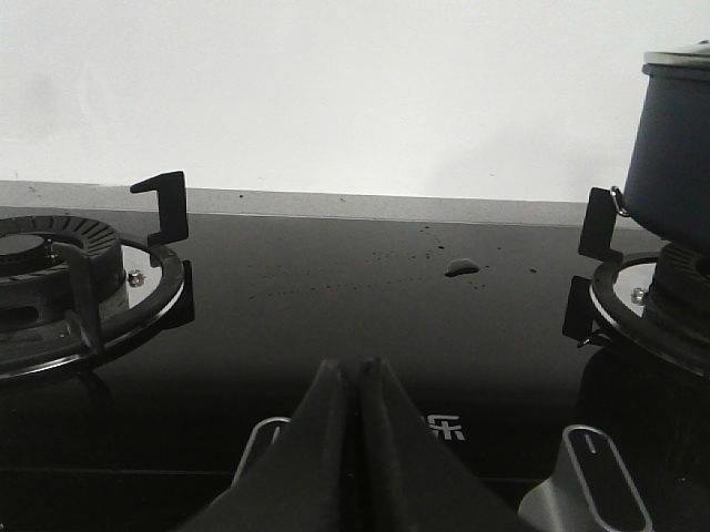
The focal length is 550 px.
[request] Quick one: depth of the pot @ column 671, row 150 (cm)?
[reply] 27.7 cm.
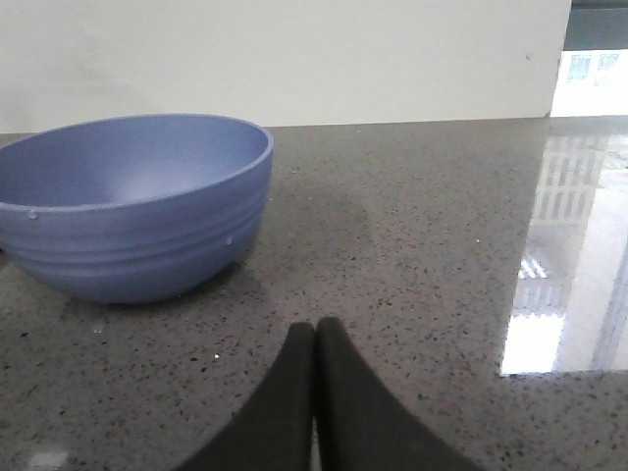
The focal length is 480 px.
[request] Quick one: depth of the desk @ column 412, row 245 (cm)?
[reply] 30.3 cm.
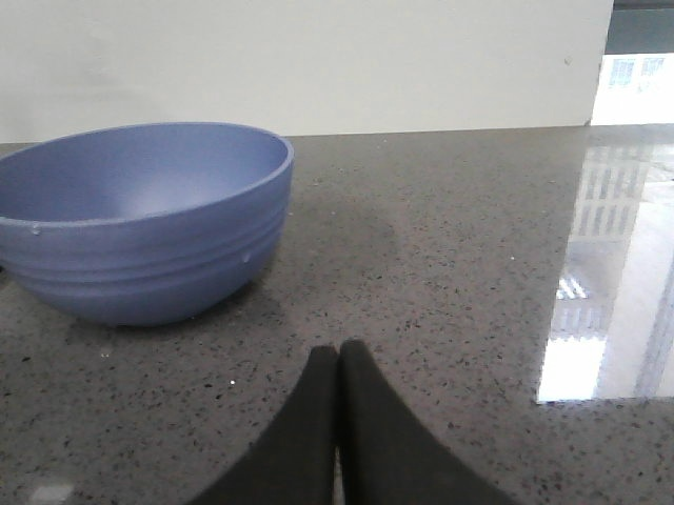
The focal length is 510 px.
[request] Quick one: depth of pixel column 16, row 66 (cm)?
[reply] 52.4 cm.
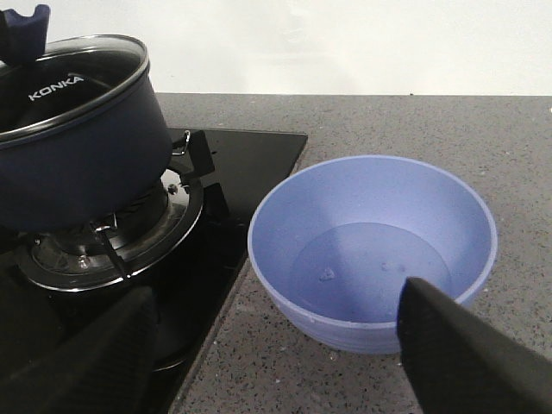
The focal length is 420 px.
[request] Quick one: depth of pixel column 235, row 361 (cm)?
[reply] 28.5 cm.
